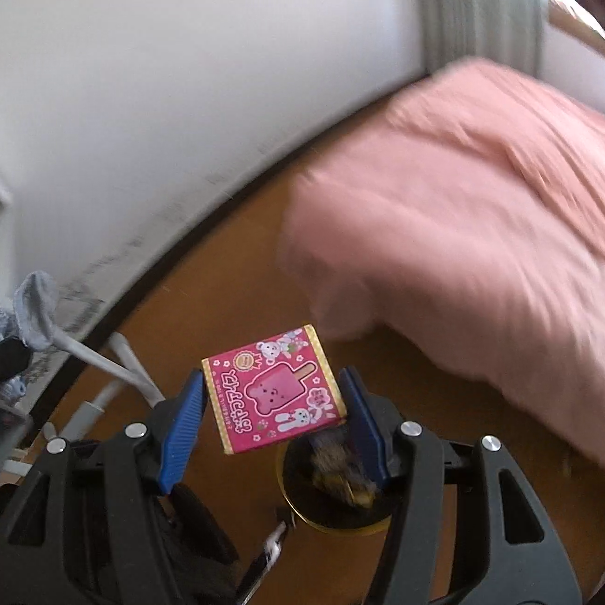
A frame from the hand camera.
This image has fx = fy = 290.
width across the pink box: 0.049 m
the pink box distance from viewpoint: 0.108 m
